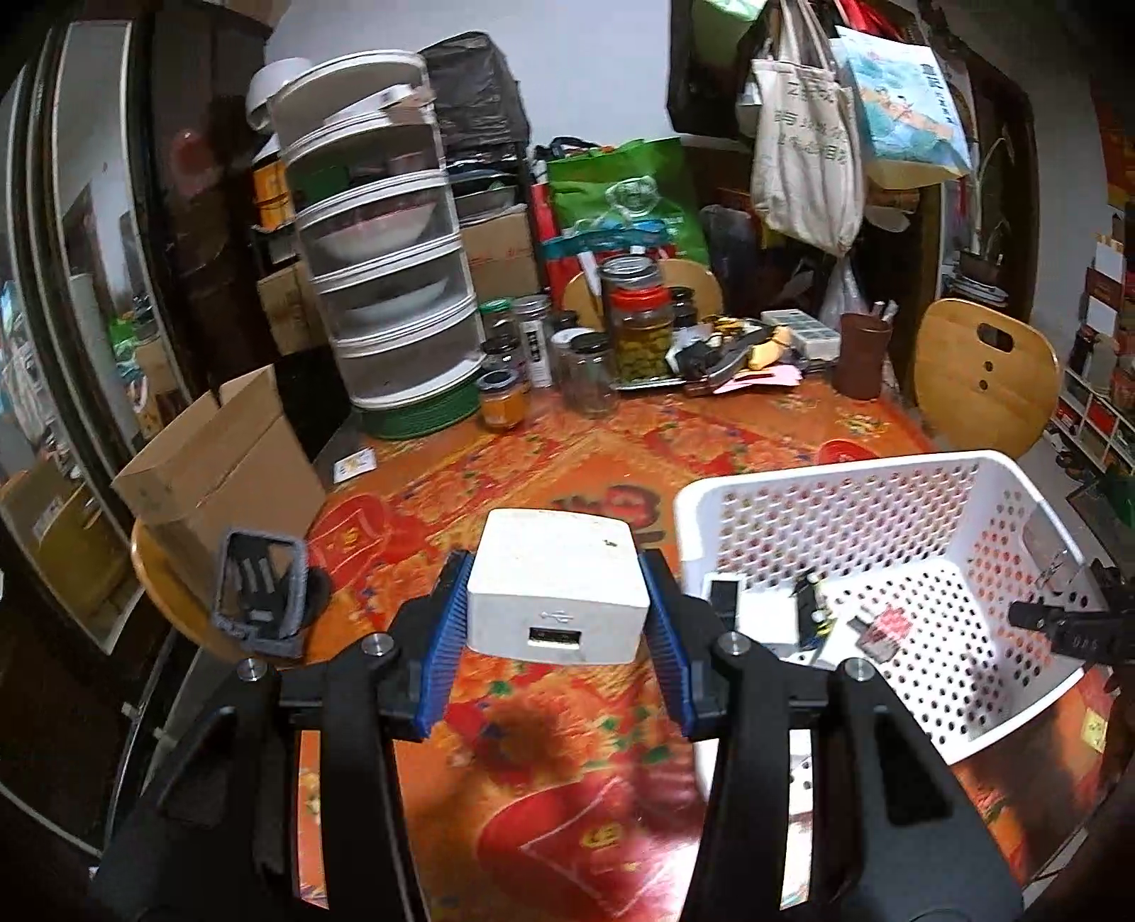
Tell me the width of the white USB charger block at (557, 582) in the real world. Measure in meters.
0.044 m
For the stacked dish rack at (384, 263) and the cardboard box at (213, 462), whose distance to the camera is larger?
The stacked dish rack
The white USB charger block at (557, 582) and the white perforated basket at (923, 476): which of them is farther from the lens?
The white perforated basket
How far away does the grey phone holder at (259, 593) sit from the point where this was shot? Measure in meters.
0.335 m
